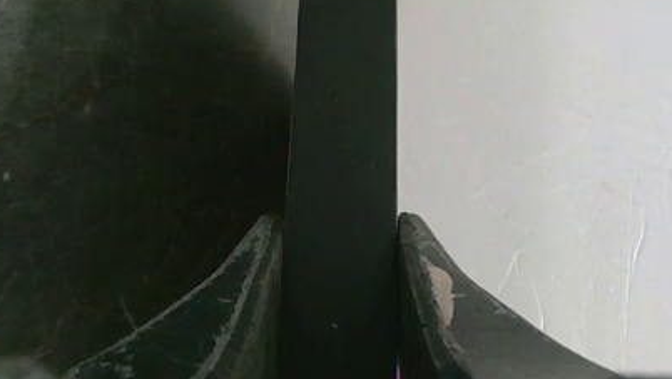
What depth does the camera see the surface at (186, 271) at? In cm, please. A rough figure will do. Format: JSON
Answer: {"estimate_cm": 30}
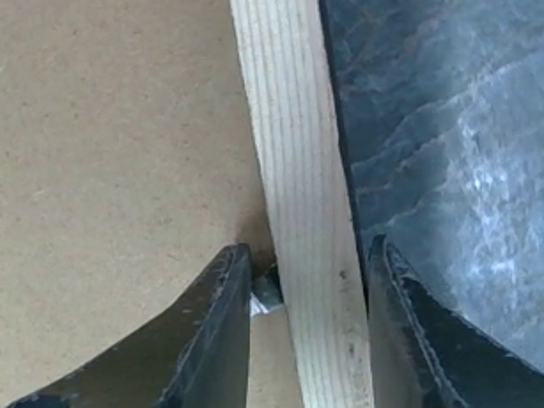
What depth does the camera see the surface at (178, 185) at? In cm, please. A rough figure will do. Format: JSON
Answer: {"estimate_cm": 16}
